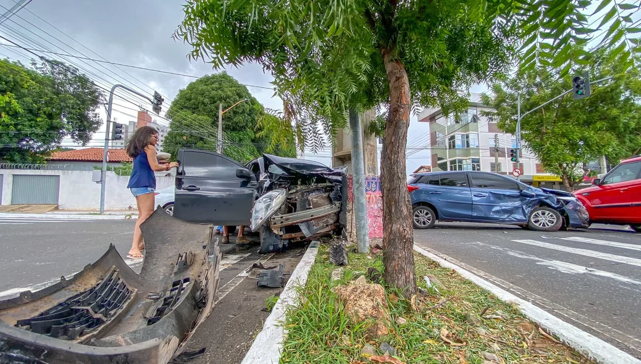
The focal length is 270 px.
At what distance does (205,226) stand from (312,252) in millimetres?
1430

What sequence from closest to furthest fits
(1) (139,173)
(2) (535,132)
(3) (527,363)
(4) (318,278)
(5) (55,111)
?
(3) (527,363), (4) (318,278), (1) (139,173), (2) (535,132), (5) (55,111)

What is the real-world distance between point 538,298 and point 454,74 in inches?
82.5

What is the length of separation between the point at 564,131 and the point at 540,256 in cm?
1103

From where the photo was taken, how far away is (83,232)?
6500 millimetres

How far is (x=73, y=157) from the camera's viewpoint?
2478cm

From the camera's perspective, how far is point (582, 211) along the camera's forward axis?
255 inches

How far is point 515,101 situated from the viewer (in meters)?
14.1

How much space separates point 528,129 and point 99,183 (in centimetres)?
2363

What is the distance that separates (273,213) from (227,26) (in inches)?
90.3

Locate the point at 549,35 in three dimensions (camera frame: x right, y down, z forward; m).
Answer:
(0.72, -0.46, 0.84)

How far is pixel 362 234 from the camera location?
139 inches

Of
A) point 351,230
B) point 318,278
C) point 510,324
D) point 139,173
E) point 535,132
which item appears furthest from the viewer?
point 535,132

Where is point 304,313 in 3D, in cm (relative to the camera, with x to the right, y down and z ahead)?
(-10, 82, 166)

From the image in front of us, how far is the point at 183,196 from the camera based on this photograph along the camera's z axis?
4.48 metres

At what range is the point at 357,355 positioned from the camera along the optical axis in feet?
4.28

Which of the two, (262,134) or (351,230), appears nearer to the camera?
(262,134)

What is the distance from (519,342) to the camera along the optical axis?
150cm

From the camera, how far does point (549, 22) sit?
818 millimetres

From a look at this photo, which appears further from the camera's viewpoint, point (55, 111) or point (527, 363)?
point (55, 111)

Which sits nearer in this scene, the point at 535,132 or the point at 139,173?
the point at 139,173

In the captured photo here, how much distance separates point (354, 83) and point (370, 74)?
42 cm

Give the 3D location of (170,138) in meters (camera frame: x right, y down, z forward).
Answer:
(-10.90, -3.16, 19.33)
